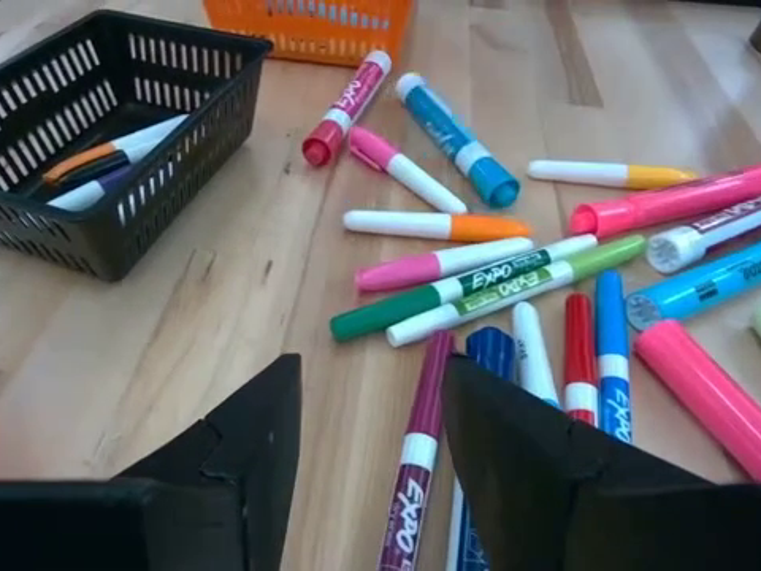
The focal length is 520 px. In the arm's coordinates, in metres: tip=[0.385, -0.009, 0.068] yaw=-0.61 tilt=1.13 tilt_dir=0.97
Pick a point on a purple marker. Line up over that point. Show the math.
Purple marker: at (413, 467)
Going straight down, the gripper lands at: (365, 518)
Error right in the picture ≈ 0.016 m
Error up in the picture ≈ 0.012 m
Picture right, in the arm's axes = (cos(yaw), sin(yaw)) = (cos(-0.61), sin(-0.61)) = (0.820, -0.573)
Picture up, in the arm's axes = (-sin(yaw), cos(yaw)) = (0.573, 0.820)
Move = error right · picture right + error up · picture up = 0.016 · (0.820, -0.573) + 0.012 · (0.573, 0.820) = (0.020, 0.001) m
Goal = tip + move = (0.385, -0.009) + (0.020, 0.001) = (0.405, -0.008) m
Length of the move = √(0.020² + 0.001²) = 0.02002 m
Already lined up (within 0.02 m)? 0.02002 ≥ 0.02, so no
